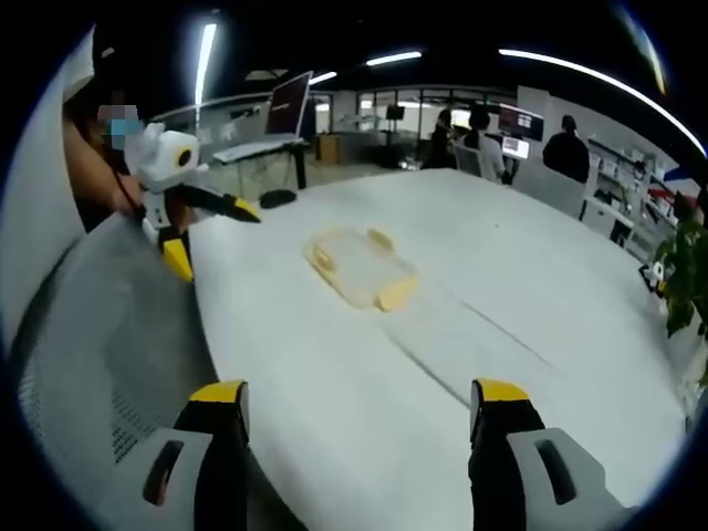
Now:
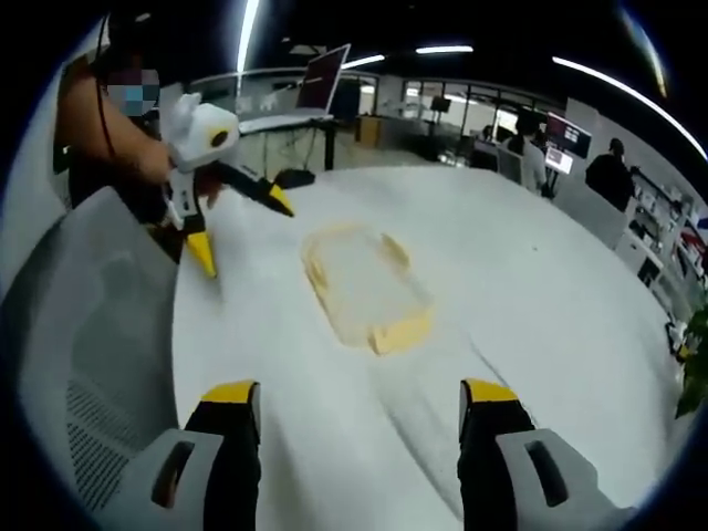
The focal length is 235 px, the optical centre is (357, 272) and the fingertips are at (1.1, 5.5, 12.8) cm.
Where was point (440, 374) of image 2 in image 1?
[437, 320]
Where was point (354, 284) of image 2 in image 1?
[353, 267]
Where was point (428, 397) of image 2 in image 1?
[432, 336]
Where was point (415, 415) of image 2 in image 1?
[424, 347]
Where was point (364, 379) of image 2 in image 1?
[376, 330]
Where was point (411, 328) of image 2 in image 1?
[405, 290]
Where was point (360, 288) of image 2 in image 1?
[358, 269]
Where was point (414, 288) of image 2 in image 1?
[400, 264]
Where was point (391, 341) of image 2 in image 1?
[390, 301]
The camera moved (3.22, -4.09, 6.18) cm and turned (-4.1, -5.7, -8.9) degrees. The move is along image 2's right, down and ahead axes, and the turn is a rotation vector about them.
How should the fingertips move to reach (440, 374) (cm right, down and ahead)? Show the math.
Same point in image 1: (437, 320)
Lens distortion: too large to triangulate
Depth ≈ 18.5 cm
Right of the camera ≈ 7.4 cm
Down from the camera ≈ 9.1 cm
From the fingertips = (right, down, depth) − fingertips = (7.4, 9.1, 18.5) − (1.1, 5.5, 12.8) = (6.3, 3.6, 5.7) cm
Between the fingers? no
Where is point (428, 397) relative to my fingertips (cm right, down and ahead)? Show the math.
Same point in image 1: (432, 336)
Lens distortion: too large to triangulate
Depth ≈ 16.8 cm
Right of the camera ≈ 5.9 cm
Down from the camera ≈ 10.4 cm
From the fingertips = (right, down, depth) − fingertips = (5.9, 10.4, 16.8) − (1.1, 5.5, 12.8) = (4.8, 4.9, 4.0) cm
Between the fingers? no
